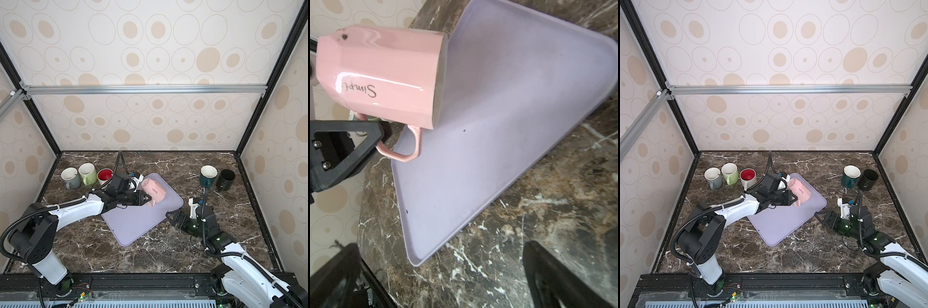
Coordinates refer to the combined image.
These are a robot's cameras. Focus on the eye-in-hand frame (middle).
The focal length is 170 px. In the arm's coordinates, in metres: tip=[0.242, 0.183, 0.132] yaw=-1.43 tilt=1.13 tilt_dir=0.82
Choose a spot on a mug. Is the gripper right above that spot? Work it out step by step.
Mug: pixel (383, 77)
Going straight down, the gripper lands at: (542, 233)
Offset right in the picture ≈ -0.040 m
Offset up in the picture ≈ 0.120 m
Picture right, in the arm's axes = (cos(yaw), sin(yaw)) = (cos(-1.43), sin(-1.43)) = (0.140, -0.990)
Picture up, in the arm's axes = (-sin(yaw), cos(yaw)) = (0.990, 0.140)
Move = offset right × picture right + offset up × picture up = -0.040 × (0.140, -0.990) + 0.120 × (0.990, 0.140) = (0.113, 0.056) m
Goal = tip + move = (0.242, 0.183) + (0.113, 0.056) = (0.355, 0.239) m
Length of the move = √(0.113² + 0.056²) = 0.126 m
Lined up (within 0.02 m)? 0.126 ≥ 0.02, so no
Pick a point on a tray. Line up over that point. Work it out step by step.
Tray: pixel (489, 134)
Going straight down, the gripper lands at: (542, 233)
Offset right in the picture ≈ -0.045 m
Offset up in the picture ≈ 0.110 m
Picture right, in the arm's axes = (cos(yaw), sin(yaw)) = (cos(-1.43), sin(-1.43)) = (0.140, -0.990)
Picture up, in the arm's axes = (-sin(yaw), cos(yaw)) = (0.990, 0.140)
Move = offset right × picture right + offset up × picture up = -0.045 × (0.140, -0.990) + 0.110 × (0.990, 0.140) = (0.103, 0.060) m
Goal = tip + move = (0.242, 0.183) + (0.103, 0.060) = (0.345, 0.243) m
Length of the move = √(0.103² + 0.060²) = 0.119 m
Lined up already (within 0.02 m)? 0.119 ≥ 0.02, so no
